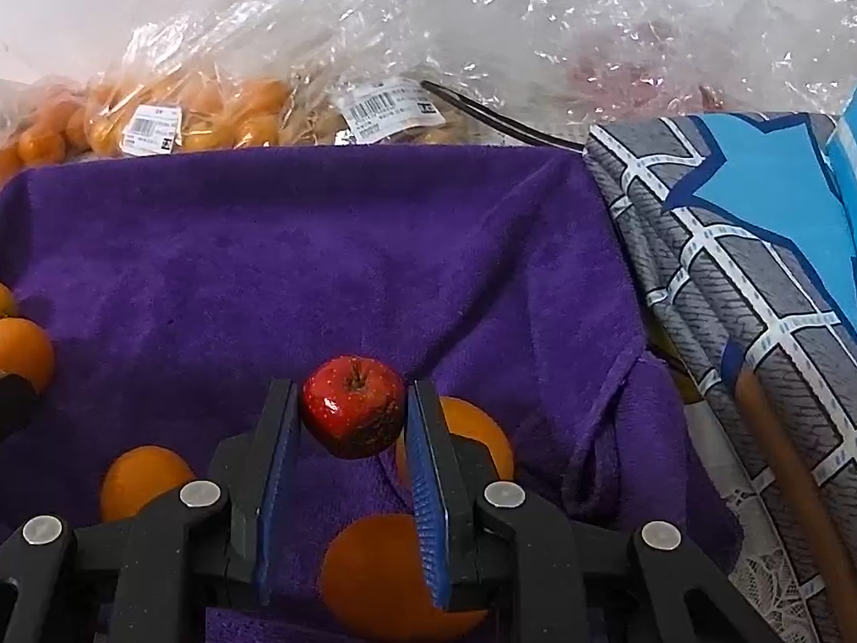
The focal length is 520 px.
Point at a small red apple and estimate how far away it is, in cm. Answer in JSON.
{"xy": [352, 405], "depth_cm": 10.7}
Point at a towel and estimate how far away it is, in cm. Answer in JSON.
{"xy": [308, 247], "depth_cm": 23.8}
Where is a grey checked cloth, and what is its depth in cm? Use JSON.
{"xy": [789, 382], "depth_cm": 10.6}
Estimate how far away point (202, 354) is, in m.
0.196
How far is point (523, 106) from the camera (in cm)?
26.4
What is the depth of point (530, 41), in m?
0.293
